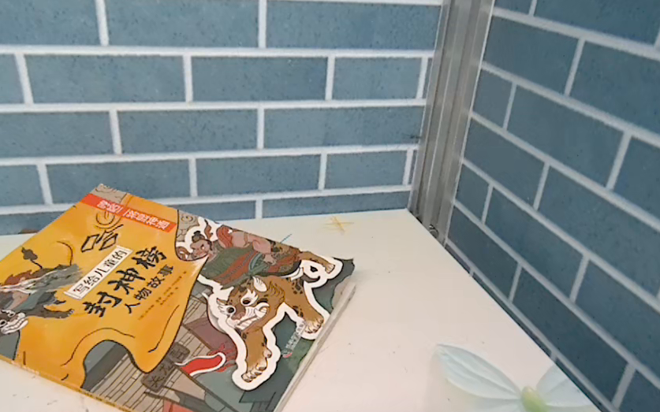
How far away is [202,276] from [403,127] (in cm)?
24.5

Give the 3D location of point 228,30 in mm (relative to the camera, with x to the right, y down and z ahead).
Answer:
(-83, -127, 438)

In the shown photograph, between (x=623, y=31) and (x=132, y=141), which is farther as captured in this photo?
(x=132, y=141)

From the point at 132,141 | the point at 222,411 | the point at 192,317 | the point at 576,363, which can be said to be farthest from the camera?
the point at 132,141

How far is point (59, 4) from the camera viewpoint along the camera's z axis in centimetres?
39.9

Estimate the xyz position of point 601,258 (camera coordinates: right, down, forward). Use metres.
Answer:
(0.174, 0.034, 0.357)

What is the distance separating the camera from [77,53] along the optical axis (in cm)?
41.3

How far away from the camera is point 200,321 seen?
322 millimetres

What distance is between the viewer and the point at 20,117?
0.42 m

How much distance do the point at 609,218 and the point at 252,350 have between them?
9.37 inches

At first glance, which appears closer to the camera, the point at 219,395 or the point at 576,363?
the point at 219,395

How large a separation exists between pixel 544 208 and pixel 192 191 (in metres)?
0.29

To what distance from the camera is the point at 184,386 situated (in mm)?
280

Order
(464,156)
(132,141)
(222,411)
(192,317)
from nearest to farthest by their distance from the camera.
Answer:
(222,411) < (192,317) < (132,141) < (464,156)

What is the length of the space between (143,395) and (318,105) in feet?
0.94

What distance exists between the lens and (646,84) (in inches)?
13.07

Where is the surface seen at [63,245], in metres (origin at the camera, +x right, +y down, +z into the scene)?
(-0.194, 0.028, 0.371)

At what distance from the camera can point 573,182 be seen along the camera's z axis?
1.250ft

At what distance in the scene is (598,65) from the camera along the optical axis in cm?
36.7

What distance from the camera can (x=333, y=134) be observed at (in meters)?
0.50

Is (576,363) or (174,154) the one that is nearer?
(576,363)

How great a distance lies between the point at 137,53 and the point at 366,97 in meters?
0.20

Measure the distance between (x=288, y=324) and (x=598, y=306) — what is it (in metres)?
0.20
